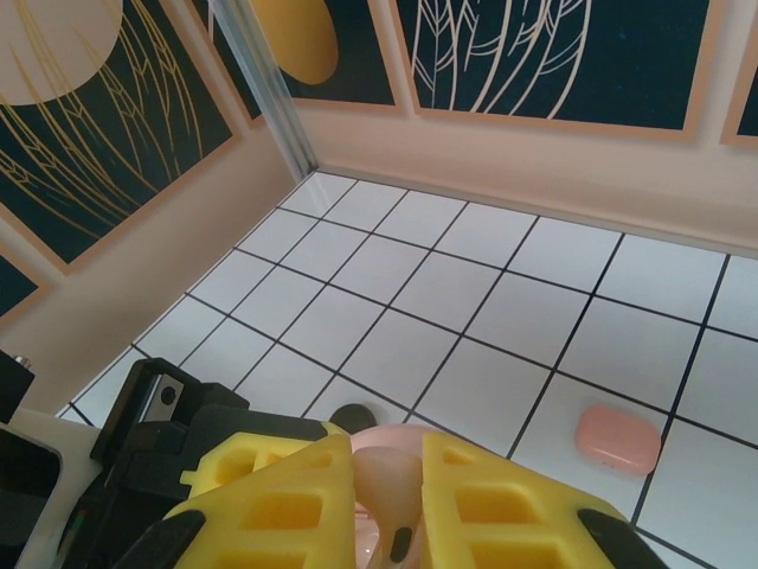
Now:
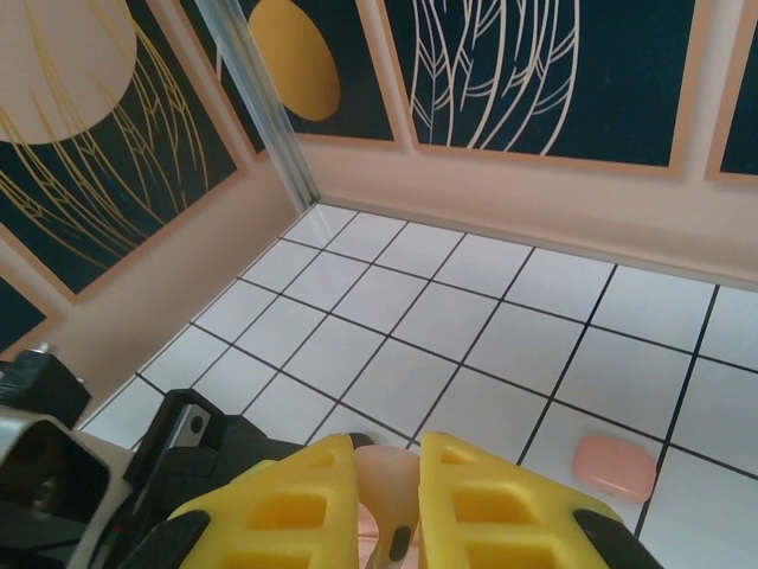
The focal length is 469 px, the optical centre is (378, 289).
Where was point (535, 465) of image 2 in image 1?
[537, 438]
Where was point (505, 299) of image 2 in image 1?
[508, 269]
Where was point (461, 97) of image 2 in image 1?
[465, 57]
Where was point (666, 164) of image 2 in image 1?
[680, 127]
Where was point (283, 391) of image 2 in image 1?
[280, 362]
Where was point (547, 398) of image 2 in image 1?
[550, 370]
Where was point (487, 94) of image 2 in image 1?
[493, 52]
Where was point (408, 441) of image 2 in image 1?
[407, 413]
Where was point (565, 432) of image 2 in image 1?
[567, 404]
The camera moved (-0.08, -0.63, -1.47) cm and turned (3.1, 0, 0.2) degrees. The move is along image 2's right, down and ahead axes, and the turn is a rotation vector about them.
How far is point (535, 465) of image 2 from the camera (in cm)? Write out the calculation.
Match in image 1: (537, 438)
Lens distortion: small
With the camera's turn undone = (537, 438) rotated by (-3.1, 0, -0.2) degrees = (541, 466)
Disparity in x = 541 - 535 = 6 px, too small to triangulate
Depth ≈ 41.1 cm
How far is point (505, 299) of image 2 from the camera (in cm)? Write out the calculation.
Match in image 1: (508, 269)
Lens distortion: small
With the camera's turn undone = (508, 269) rotated by (-3.1, 0, -0.2) degrees = (508, 294)
Disparity in y = 294 - 299 = -5 px, too small to triangulate
Depth ≈ 55.5 cm
